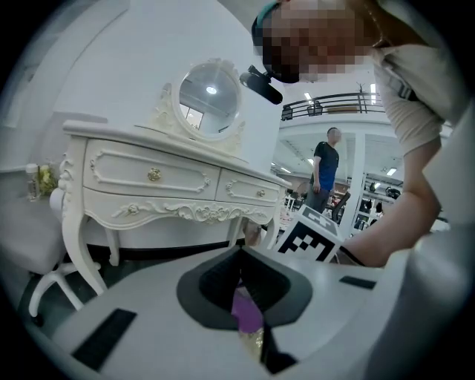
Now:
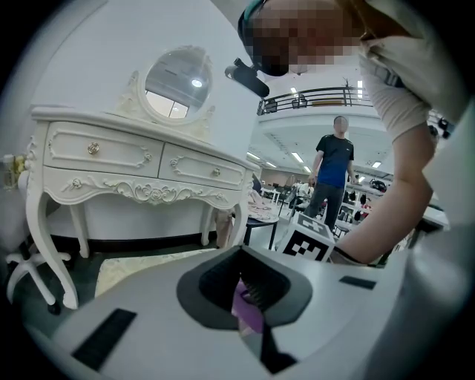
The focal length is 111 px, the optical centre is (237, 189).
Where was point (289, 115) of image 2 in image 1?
[304, 122]
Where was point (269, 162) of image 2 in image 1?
[283, 167]
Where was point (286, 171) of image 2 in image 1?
[300, 177]
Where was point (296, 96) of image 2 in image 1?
[311, 102]
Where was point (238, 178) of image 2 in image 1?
[275, 196]
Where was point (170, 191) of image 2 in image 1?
[224, 212]
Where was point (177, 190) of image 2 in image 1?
[229, 210]
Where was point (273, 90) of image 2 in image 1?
[286, 96]
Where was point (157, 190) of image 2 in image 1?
[214, 211]
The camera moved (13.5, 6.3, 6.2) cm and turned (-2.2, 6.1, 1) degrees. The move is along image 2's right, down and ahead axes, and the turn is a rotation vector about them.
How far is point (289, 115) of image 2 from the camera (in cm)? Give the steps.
Match in image 1: (304, 122)
Lens distortion: too large to triangulate
Depth ≈ 254.0 cm
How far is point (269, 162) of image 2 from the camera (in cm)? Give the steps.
Match in image 1: (283, 167)
Lens distortion: small
Corrected for the turn = (283, 167) rotated by (2.2, -6.1, -1) degrees = (270, 163)
Disparity in x = 270 − 269 = 1 px, too small to triangulate
Depth ≈ 556.6 cm
